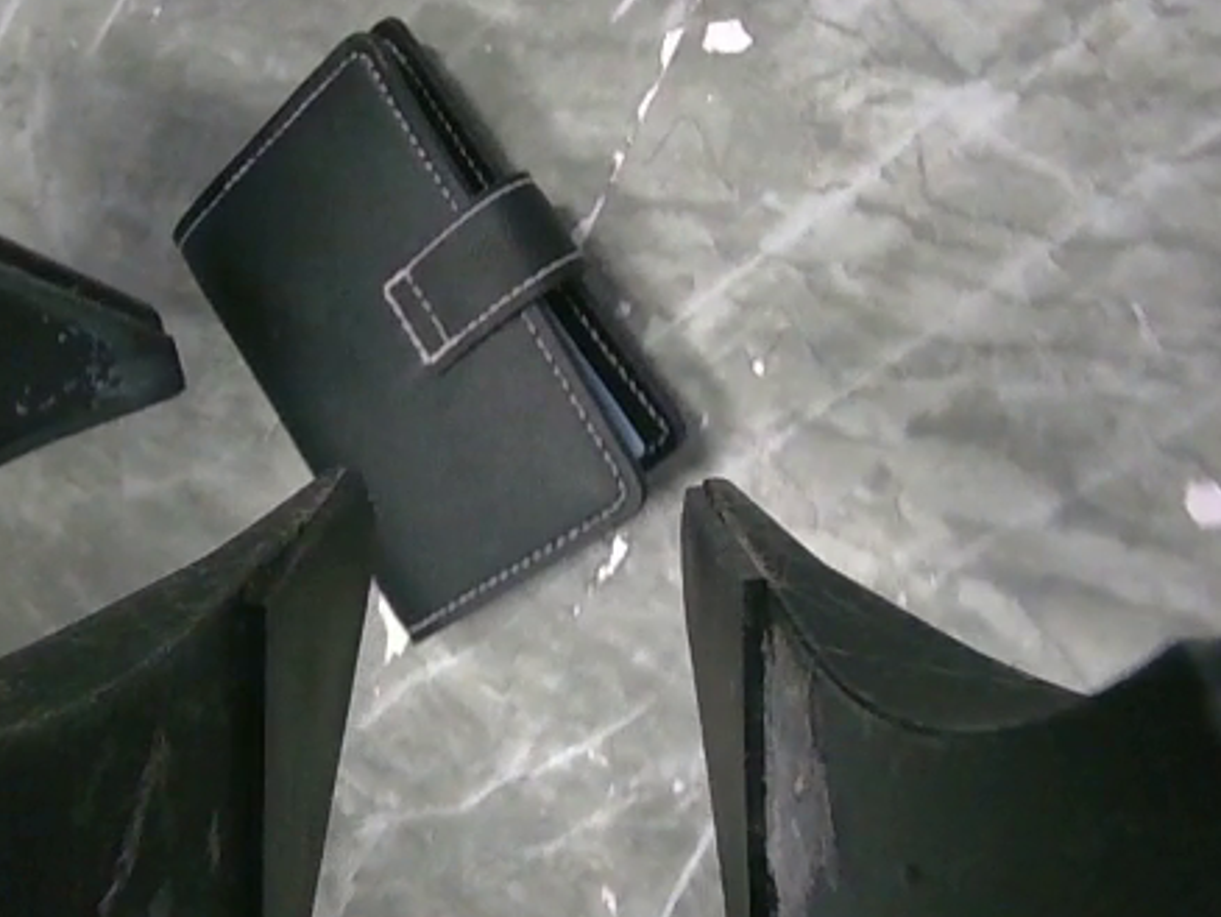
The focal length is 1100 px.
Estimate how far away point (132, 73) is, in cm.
26.6
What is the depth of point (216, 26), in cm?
25.2
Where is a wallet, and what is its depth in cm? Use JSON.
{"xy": [388, 277], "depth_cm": 21.4}
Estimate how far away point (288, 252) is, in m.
0.23
